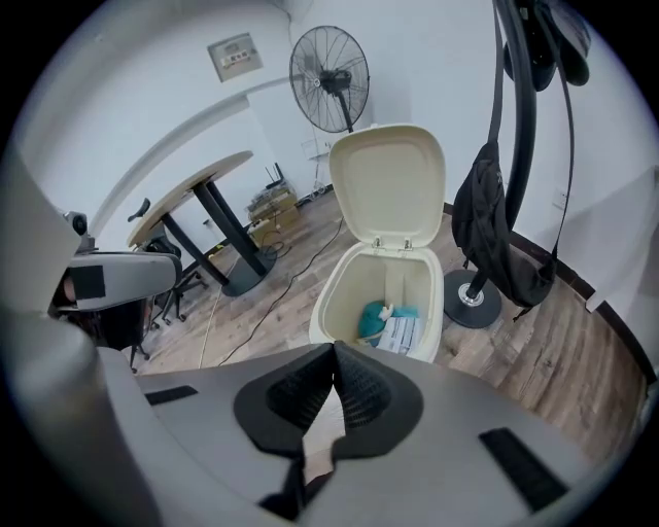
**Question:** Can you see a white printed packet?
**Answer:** yes

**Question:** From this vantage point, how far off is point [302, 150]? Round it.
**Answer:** Somewhere near 162 cm.

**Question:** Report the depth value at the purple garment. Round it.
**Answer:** The camera can't see the purple garment from here.

